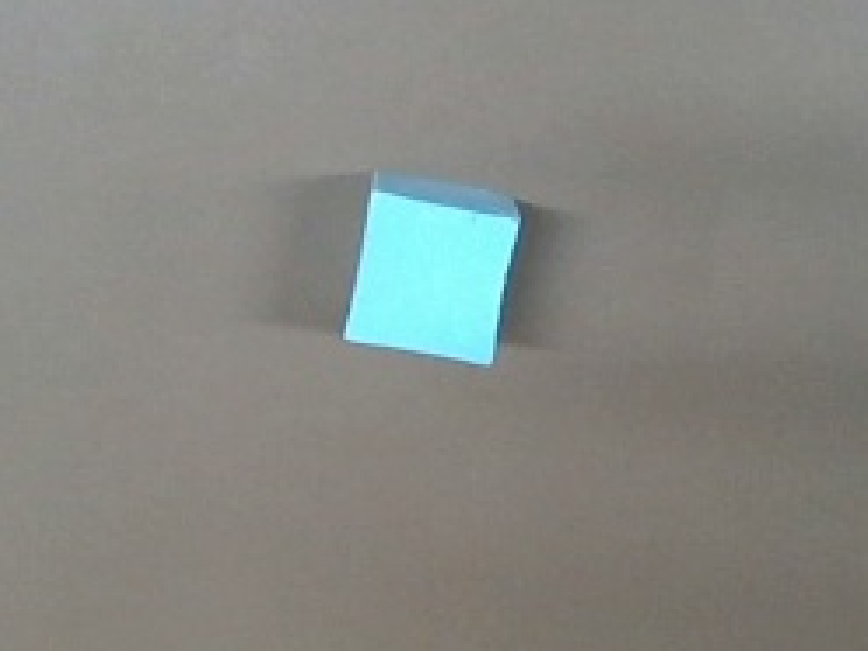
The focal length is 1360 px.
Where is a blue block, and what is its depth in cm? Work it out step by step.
Position in the image: (442, 239)
Opposite edges: (362, 254), (506, 282)
Apparent span = √((506 − 362)² + (282 − 254)²) = 147 px
Actual span ≈ 5.7 cm
Distance = focal length × actual span / apparent span = 1360 × 5.7 / 147 = 52.7 cm
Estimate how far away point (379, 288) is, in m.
0.528
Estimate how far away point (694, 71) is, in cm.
56.8
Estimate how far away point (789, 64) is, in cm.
56.8
